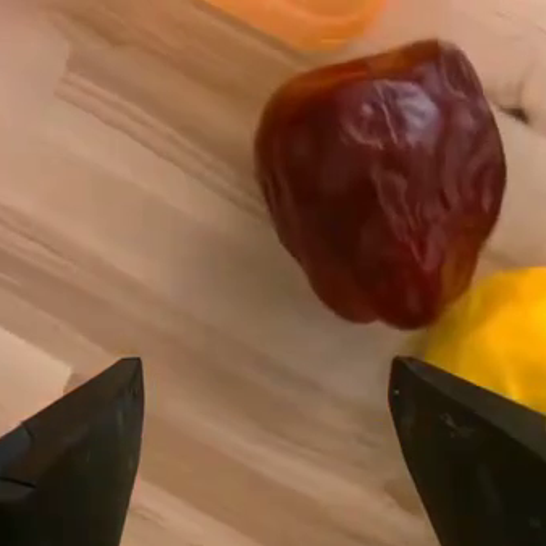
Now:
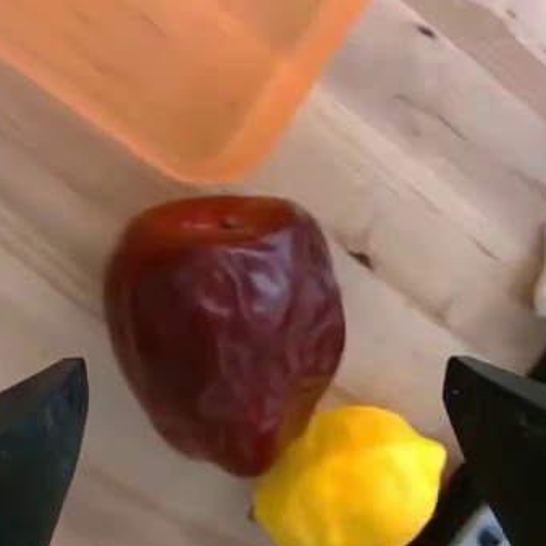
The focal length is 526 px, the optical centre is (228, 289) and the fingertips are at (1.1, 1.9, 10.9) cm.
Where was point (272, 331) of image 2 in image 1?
[427, 158]
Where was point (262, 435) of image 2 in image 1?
[426, 276]
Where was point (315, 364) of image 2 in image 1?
[476, 200]
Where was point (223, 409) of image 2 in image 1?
[384, 249]
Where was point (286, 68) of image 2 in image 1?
out of view
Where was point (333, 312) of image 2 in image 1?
[491, 143]
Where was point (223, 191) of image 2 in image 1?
[358, 60]
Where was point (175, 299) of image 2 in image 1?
[324, 138]
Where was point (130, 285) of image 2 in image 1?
[279, 137]
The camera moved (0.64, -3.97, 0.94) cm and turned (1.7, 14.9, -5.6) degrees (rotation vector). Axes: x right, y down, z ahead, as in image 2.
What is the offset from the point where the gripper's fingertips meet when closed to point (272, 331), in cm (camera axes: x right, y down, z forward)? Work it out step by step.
Same point in image 1: (427, 158)
Lens distortion: small
Corrected for the turn = (427, 158) rotated by (-1.7, -14.9, 5.6) degrees = (291, 194)
Disparity in y = 194 - 331 = -137 px
Pixels from centre = 194 - 289 = -95 px
Depth = (focal length · move down - pixels from centre · move ahead) / disparity = (526 · (-3.97) - (-95) · 0.94) / (-137) = (-2088.22 - (-89.3)) / (-137) = -1998.92 / (-137) = 14.6 cm
Right of the camera = (x - centre x) · depth / focal length = (272 - 228) · 14.6 / 526 = 1.2 cm
Down from the camera = (y - centre y) · depth / focal length = (331 - 289) · 14.6 / 526 = 1.2 cm
Offset = (right, down, depth) - fingertips = (1.2, 1.2, 14.6) - (1.1, 1.9, 10.9) = (0.1, -0.7, 3.7) cm
Between the fingers? no
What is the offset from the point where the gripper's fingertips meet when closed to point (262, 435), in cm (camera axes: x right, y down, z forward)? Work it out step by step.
Same point in image 1: (426, 276)
Lens distortion: small
Corrected for the turn = (426, 276) rotated by (-1.7, -14.9, 5.6) degrees = (281, 304)
Disparity in y = 304 - 435 = -131 px
Pixels from centre = 304 - 289 = 15 px
Depth = (focal length · move down - pixels from centre · move ahead) / disparity = (526 · (-3.97) - 15 · 0.94) / (-131) = (-2088.22 - 14.1) / (-131) = -2102.32 / (-131) = 16.0 cm
Right of the camera = (x - centre x) · depth / focal length = (262 - 228) · 16.0 / 526 = 1.0 cm
Down from the camera = (y - centre y) · depth / focal length = (435 - 289) · 16.0 / 526 = 4.4 cm
Offset = (right, down, depth) - fingertips = (1.0, 4.4, 16.0) - (1.1, 1.9, 10.9) = (-0.1, 2.5, 5.1) cm
Between the fingers? no
